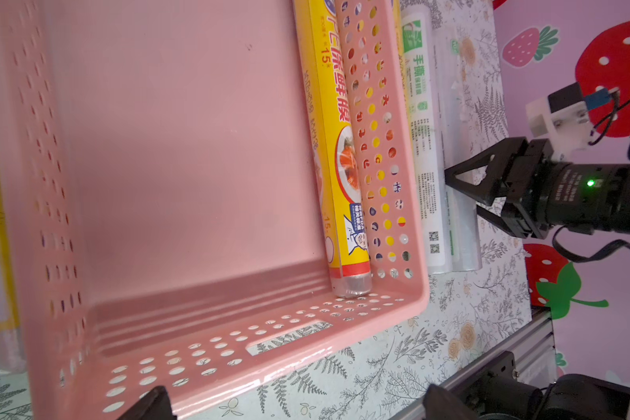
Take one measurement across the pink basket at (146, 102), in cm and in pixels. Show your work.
Real size: about 25.4 cm
Opposite edges: (8, 230), (413, 175)
Size in pixels = sqrt((413 - 8)^2 + (230 - 175)^2) = 409 px
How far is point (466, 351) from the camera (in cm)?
39.5
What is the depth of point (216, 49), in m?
0.23
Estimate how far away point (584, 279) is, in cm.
49.9
